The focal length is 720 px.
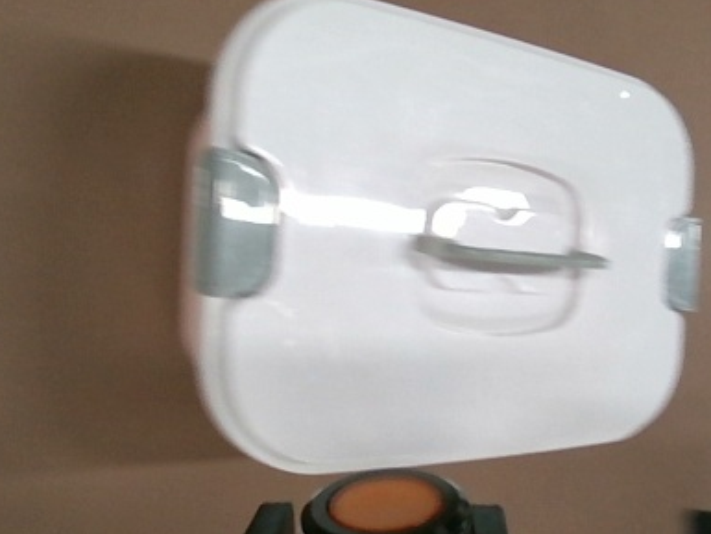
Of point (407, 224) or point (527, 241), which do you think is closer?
point (407, 224)

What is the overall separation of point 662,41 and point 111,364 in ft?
1.85

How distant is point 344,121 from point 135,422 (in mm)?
238

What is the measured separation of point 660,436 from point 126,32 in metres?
0.58

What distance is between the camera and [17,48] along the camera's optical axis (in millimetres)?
426

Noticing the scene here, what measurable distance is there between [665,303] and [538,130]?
0.497 ft

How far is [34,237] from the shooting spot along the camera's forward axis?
431 mm

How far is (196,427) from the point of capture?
0.47 meters

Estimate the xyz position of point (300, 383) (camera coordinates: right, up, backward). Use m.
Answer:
(-0.025, -0.055, -0.339)

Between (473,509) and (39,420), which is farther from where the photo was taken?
(39,420)

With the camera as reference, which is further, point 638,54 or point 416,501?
point 638,54

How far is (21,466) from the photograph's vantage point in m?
0.43

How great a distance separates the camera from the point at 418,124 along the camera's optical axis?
1.209ft

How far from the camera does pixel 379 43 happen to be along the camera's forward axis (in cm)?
35.6

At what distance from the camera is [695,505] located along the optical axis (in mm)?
707

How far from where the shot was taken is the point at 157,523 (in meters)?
0.46

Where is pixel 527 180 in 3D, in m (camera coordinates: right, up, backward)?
(0.099, 0.049, -0.404)

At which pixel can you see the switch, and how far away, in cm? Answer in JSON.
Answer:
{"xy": [386, 516], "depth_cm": 13.5}
